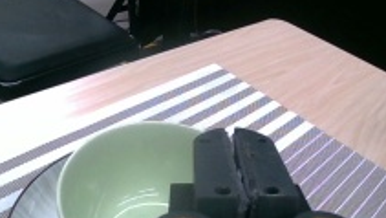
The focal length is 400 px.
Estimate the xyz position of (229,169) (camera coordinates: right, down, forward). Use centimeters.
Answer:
(0.7, 1.2, 7.5)

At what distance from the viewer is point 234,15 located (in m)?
1.518

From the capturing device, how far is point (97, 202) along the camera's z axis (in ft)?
0.836

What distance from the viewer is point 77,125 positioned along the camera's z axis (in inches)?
14.41

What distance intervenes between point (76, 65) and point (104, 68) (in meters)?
0.095

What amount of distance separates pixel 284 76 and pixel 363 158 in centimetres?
15.4

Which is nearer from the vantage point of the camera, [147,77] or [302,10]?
[147,77]

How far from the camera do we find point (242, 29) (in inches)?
23.79

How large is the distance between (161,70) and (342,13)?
0.919m

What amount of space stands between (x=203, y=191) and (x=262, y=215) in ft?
0.035

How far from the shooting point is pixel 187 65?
0.491m

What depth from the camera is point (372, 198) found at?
35.8 cm

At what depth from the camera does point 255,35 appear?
23.52 inches

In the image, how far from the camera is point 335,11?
1225 millimetres

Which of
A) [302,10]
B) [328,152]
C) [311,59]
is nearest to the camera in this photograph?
[328,152]

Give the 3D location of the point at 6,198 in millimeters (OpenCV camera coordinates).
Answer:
(-138, 66, 287)

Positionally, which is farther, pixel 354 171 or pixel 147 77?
pixel 147 77
